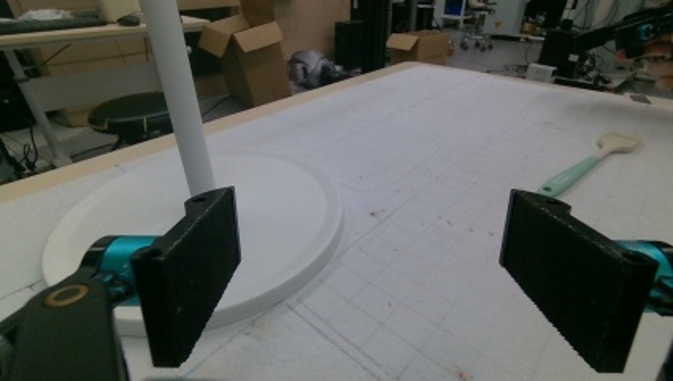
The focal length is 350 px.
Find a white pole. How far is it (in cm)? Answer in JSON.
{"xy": [178, 88], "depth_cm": 21.3}
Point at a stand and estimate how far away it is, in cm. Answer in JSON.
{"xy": [262, 215], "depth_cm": 26.0}
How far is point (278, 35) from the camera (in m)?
2.05
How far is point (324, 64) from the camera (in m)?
2.56
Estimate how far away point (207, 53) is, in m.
2.39
